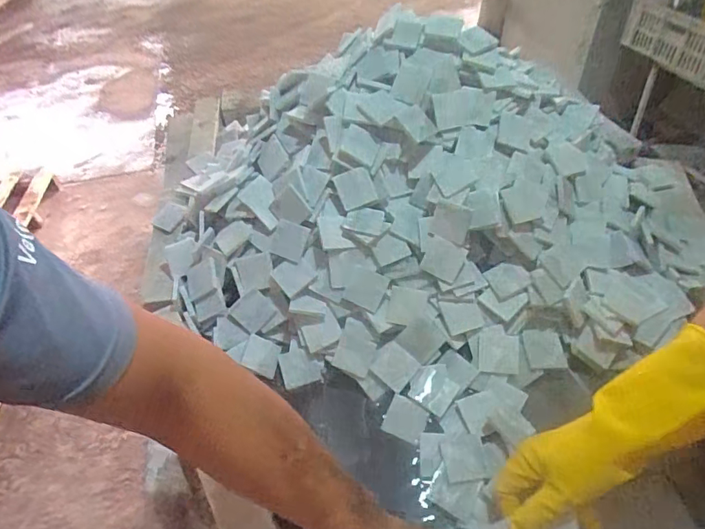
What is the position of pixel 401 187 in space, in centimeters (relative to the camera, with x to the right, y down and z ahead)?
(6.4, -10.2, 63.9)

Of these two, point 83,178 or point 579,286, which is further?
point 83,178

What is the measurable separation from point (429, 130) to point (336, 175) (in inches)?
5.14

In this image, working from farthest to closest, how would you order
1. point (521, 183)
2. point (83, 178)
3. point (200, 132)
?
point (83, 178)
point (200, 132)
point (521, 183)

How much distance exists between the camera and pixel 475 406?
591mm

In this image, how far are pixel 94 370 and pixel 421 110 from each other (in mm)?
465

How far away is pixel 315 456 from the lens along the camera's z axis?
1.371ft

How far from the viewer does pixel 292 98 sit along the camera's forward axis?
0.658 metres

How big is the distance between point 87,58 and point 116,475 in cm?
146.9

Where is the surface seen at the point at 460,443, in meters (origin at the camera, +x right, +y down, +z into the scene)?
(0.126, 0.209, 0.565)

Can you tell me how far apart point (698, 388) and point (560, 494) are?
0.501 ft

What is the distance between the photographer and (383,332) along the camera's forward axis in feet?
2.066

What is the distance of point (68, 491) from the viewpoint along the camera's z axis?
120.3 centimetres

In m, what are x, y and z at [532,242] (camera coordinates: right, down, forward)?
(0.226, -0.027, 0.609)

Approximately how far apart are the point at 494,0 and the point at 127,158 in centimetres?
133.4

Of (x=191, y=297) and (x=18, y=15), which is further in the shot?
(x=18, y=15)

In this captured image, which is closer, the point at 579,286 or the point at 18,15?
the point at 579,286

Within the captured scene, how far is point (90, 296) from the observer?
0.314 metres

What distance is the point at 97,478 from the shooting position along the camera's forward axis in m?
1.220

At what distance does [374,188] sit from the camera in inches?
24.88

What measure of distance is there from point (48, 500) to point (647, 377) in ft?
4.427

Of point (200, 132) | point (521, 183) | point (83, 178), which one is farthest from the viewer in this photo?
point (83, 178)

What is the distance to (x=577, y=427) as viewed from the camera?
462 millimetres
